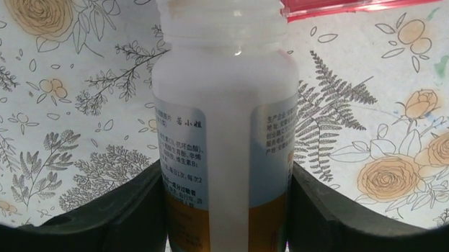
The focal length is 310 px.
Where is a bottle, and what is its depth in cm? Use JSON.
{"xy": [225, 74], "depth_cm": 8.4}
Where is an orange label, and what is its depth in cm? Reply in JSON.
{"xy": [187, 218], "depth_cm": 10.4}
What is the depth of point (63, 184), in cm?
24.5
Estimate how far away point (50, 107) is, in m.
0.205
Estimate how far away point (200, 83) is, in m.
0.085
